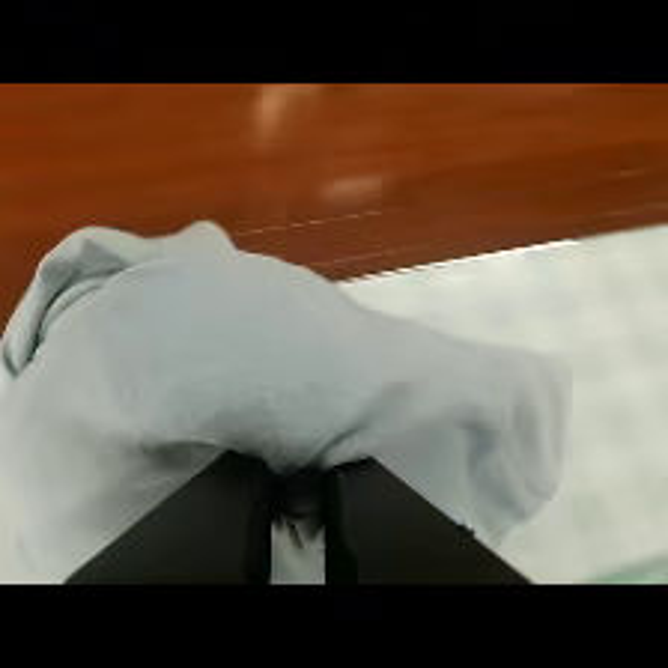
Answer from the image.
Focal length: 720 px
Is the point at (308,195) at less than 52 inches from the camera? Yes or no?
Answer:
yes
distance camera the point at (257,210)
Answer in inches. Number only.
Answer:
30.6
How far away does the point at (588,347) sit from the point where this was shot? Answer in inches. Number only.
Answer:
30.3
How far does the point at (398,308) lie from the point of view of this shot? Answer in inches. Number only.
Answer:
29.8
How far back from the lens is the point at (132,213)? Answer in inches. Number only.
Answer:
29.6
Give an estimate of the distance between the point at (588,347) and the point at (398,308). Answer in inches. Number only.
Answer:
8.3
